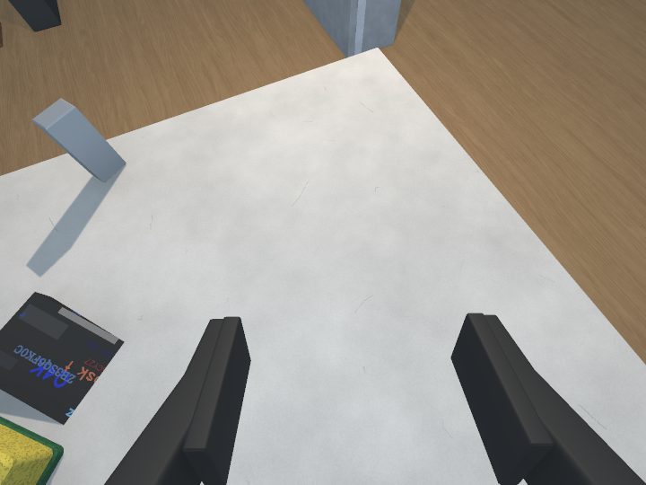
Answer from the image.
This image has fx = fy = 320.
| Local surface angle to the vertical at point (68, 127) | 0 degrees |
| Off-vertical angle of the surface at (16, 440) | 0 degrees |
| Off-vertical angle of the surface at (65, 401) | 78 degrees |
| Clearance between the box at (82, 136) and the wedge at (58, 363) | 8 centimetres |
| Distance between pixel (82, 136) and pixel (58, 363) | 13 centimetres |
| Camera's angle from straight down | 25 degrees |
